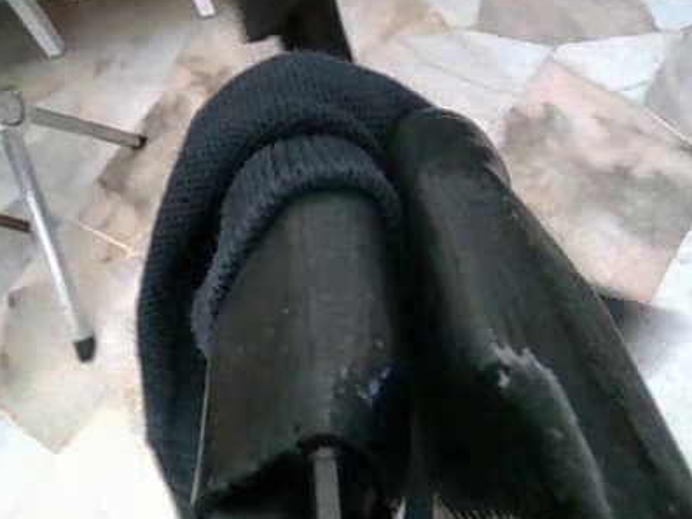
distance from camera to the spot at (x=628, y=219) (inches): 37
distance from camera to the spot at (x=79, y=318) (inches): 39
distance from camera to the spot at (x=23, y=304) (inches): 44
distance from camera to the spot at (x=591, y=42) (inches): 44
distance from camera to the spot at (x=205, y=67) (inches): 53
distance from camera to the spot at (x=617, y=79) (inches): 42
